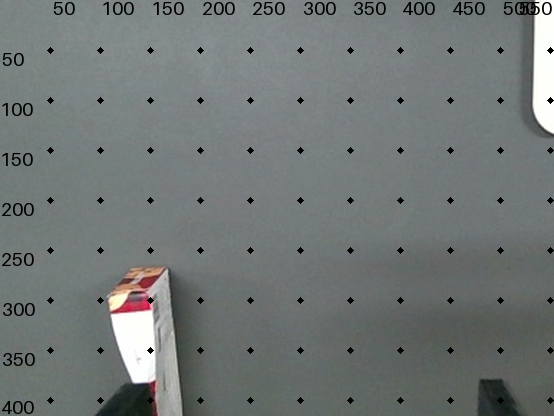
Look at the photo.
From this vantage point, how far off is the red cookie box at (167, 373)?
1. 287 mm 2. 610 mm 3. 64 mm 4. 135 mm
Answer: 2. 610 mm
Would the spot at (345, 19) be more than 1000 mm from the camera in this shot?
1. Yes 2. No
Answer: 2. No
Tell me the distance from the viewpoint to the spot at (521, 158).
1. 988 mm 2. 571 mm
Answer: 2. 571 mm
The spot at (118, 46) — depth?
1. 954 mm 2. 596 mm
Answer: 2. 596 mm
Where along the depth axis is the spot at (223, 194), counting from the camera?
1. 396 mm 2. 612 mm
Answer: 2. 612 mm
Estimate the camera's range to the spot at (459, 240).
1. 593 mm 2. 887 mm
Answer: 1. 593 mm
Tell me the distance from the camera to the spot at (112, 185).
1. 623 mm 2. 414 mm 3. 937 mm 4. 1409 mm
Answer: 1. 623 mm
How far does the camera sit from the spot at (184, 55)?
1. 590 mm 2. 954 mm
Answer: 1. 590 mm
